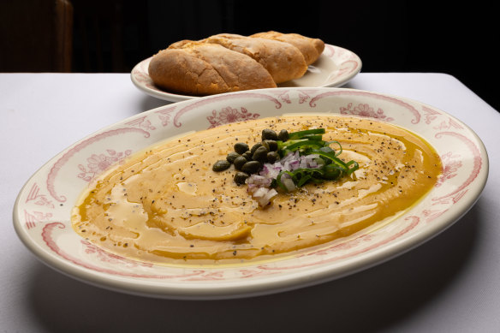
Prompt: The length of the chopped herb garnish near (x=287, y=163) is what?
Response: Roughly 0.088 metres.

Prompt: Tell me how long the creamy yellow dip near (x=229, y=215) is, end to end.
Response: Roughly 0.220 metres.

